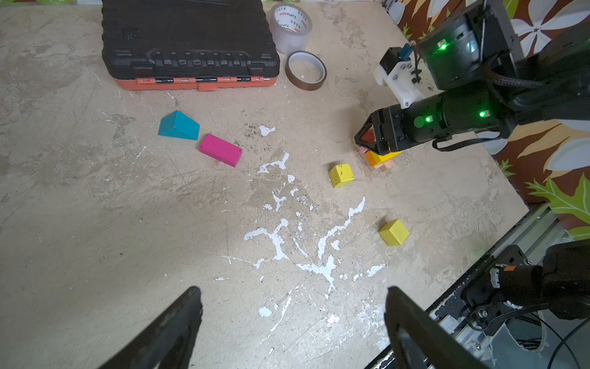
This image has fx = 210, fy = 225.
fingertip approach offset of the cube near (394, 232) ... 8.4 inches
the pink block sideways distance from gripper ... left 4.7 inches
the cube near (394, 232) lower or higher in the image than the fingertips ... higher
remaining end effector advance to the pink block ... 10.2 inches
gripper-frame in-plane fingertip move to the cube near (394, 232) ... right 6.8 inches / down 5.5 inches
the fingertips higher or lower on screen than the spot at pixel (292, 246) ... lower
